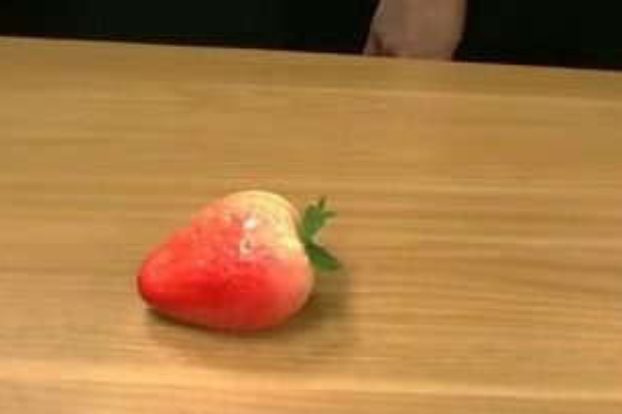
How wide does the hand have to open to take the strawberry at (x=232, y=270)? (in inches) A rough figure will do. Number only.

2

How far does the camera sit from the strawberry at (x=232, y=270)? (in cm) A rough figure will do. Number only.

31

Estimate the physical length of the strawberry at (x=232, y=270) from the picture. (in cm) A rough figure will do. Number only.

8

